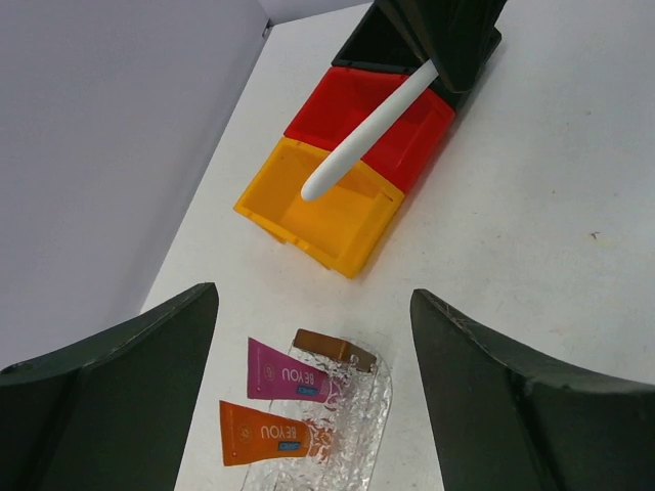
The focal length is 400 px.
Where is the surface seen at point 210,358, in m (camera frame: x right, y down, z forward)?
(-0.154, 0.146, 0.539)

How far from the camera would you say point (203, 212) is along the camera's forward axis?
0.673 m

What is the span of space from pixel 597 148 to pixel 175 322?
1.520 ft

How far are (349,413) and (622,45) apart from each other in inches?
20.01

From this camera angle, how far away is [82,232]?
596mm

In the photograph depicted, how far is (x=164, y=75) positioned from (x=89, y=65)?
0.126 metres

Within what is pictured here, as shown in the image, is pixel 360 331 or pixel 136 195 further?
pixel 136 195

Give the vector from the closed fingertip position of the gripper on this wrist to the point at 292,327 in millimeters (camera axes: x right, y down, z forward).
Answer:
(-36, 79, 350)

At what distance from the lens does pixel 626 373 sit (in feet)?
1.081

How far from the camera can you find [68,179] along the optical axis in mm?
569

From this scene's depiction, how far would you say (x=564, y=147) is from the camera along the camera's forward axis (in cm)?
43.3

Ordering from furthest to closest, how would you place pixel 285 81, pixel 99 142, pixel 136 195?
pixel 285 81, pixel 136 195, pixel 99 142

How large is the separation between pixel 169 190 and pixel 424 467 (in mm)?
591

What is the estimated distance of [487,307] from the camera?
403 mm

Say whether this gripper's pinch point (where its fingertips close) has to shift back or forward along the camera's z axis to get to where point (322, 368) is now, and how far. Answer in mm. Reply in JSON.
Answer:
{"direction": "forward", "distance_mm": 238}

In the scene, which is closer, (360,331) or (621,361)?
(621,361)

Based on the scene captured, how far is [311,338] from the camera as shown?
1.267 feet

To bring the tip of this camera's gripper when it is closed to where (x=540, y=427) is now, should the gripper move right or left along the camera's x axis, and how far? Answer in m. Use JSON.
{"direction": "right", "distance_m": 0.037}

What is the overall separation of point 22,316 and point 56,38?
0.379 meters

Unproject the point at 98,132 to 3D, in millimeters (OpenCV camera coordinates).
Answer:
(-339, -176, 596)

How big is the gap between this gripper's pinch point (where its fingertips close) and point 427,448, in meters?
0.299

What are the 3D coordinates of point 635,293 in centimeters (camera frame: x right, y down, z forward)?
(27.2, 3.8, 35.0)

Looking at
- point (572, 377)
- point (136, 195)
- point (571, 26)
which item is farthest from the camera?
point (136, 195)

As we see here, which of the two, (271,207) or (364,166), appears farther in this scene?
(271,207)

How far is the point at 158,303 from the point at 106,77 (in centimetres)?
35.0

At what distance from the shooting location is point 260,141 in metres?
0.683

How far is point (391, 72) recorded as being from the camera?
490 millimetres
